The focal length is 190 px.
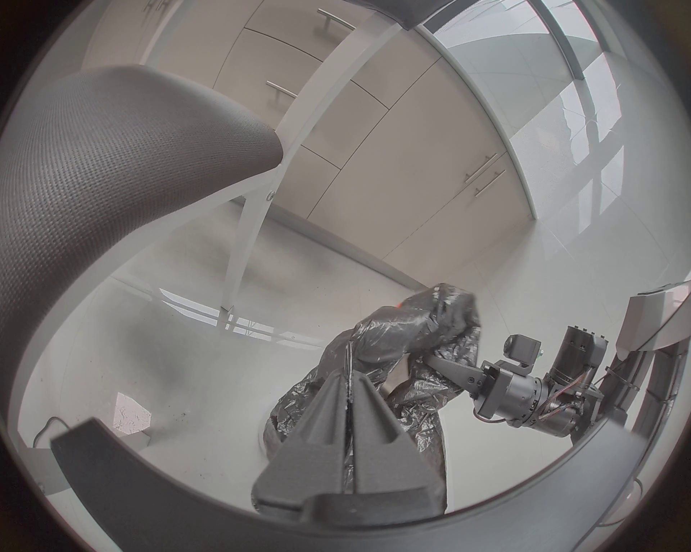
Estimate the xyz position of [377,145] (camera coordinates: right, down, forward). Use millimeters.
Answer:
(92, -379, 469)

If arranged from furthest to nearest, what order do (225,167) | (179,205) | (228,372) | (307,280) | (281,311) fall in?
1. (307,280)
2. (281,311)
3. (228,372)
4. (225,167)
5. (179,205)

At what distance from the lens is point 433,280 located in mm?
967

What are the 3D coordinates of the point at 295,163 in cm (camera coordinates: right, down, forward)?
(-15.1, -34.3, 50.3)

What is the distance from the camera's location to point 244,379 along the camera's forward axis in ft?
1.21

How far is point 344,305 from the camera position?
705mm

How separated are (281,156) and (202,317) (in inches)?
16.71

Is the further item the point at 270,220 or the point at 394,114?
the point at 270,220

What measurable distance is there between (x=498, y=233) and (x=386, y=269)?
584 mm

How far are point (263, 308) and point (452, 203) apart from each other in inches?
28.93

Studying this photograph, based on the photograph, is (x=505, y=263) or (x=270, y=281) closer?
(x=270, y=281)

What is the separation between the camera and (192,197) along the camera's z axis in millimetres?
78

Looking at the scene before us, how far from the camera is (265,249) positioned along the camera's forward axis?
619 mm

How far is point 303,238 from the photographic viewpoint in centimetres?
77.5

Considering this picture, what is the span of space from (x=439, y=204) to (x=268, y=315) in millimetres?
688

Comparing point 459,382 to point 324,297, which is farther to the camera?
point 324,297

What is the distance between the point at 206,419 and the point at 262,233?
602 millimetres

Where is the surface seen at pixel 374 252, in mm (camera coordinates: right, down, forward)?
(128, -105, 803)

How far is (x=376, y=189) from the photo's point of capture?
1.901ft

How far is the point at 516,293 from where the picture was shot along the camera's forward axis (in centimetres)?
62.6

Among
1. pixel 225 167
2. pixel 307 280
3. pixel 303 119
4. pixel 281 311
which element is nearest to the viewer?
pixel 225 167

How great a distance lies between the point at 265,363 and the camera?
1.378 ft

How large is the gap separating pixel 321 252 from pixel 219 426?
68.8 cm
